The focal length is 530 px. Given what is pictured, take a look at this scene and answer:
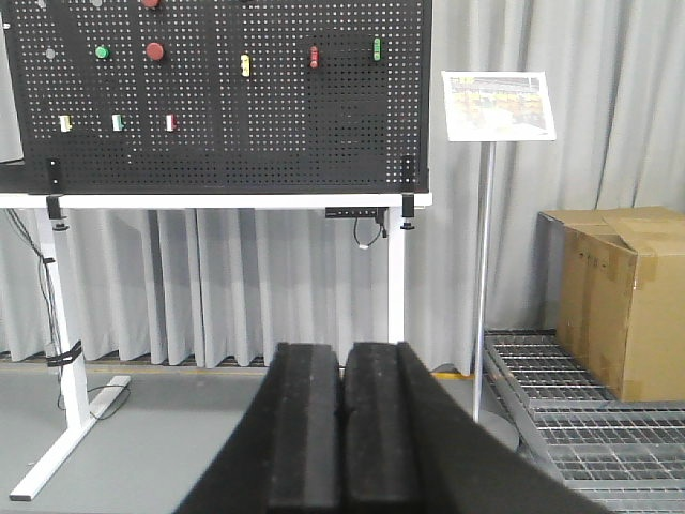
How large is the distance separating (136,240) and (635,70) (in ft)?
6.467

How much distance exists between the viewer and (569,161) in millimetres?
2032

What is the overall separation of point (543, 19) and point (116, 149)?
4.866 feet

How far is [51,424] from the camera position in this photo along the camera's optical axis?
180.1 centimetres

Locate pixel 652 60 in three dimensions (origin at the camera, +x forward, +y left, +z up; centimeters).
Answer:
(192.7, -112.7, 64.9)

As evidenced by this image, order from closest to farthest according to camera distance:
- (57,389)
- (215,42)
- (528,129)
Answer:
1. (215,42)
2. (528,129)
3. (57,389)

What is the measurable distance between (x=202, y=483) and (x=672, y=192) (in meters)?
2.365

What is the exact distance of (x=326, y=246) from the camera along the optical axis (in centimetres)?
205.4

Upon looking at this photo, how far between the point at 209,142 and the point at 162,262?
36.56 inches

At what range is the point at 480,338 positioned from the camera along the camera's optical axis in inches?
63.22

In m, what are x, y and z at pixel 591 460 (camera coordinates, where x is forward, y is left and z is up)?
(1.406, -0.660, -0.581)

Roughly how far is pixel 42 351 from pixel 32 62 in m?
1.450

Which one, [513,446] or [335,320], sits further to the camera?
[335,320]

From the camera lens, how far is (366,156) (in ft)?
4.206

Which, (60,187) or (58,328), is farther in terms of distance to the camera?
(58,328)

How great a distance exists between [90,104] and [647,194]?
6.340 ft

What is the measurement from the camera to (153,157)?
129.6 cm

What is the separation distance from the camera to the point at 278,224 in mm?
2030

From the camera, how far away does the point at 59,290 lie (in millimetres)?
1630

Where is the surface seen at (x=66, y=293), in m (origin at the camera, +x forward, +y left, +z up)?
(1.665, 0.849, -0.168)

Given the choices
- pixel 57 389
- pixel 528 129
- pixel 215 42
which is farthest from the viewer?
pixel 57 389

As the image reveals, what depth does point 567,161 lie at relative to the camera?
203.3cm

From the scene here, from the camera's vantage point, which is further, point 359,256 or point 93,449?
point 359,256
